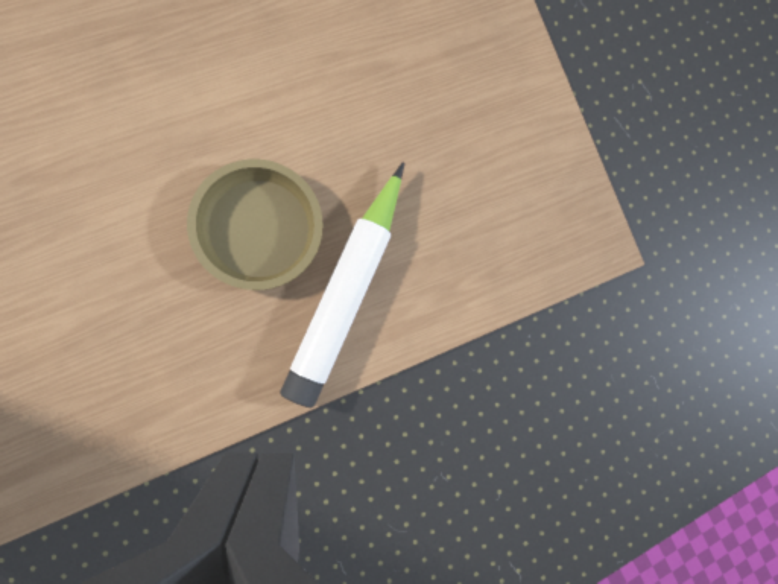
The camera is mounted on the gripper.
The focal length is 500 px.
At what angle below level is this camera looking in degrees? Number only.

82

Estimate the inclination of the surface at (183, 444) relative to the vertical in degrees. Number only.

90

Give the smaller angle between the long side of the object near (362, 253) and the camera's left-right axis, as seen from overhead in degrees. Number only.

66

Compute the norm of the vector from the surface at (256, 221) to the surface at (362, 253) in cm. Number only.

6

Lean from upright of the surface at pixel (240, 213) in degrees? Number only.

90

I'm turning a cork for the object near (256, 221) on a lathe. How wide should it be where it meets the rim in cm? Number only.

6

